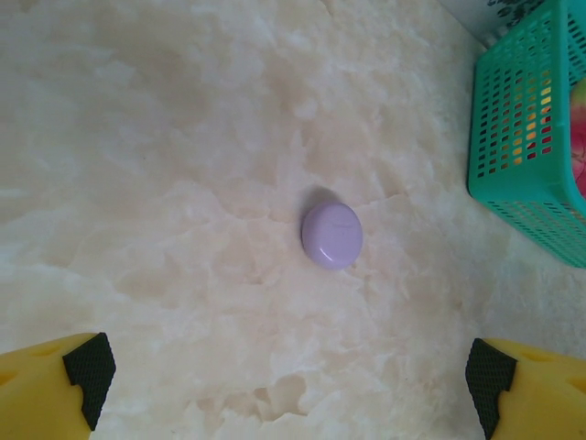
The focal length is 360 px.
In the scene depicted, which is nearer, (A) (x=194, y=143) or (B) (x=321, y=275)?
(A) (x=194, y=143)

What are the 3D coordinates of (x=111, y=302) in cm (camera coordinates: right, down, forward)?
(-9.0, 4.1, 18.3)

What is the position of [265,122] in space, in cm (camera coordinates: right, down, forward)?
(-1.5, -7.1, 25.3)

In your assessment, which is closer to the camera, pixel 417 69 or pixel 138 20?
pixel 138 20

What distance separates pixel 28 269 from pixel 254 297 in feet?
0.40

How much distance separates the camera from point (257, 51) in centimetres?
25.7

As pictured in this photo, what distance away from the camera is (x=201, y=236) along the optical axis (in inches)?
8.47

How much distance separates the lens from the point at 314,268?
261 mm

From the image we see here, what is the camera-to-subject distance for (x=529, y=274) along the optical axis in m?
0.46

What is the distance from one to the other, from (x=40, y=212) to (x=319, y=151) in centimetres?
18.5

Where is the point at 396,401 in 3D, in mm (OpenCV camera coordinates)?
(90, 146, 291)

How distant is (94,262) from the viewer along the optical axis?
18.1 centimetres

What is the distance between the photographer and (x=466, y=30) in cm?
44.9

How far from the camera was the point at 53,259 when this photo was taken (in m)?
0.17

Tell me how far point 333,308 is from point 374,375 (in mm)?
67

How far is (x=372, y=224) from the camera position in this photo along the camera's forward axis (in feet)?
0.99

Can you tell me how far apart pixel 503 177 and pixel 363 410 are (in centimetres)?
25.6

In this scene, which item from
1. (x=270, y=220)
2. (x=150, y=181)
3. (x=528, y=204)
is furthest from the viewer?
(x=528, y=204)

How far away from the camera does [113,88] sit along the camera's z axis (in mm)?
197

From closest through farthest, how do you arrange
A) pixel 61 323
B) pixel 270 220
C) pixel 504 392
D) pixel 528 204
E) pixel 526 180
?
pixel 504 392 < pixel 61 323 < pixel 270 220 < pixel 526 180 < pixel 528 204

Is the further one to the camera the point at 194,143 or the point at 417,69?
the point at 417,69

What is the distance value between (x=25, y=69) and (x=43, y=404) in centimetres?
17.2

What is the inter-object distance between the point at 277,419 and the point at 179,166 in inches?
6.66
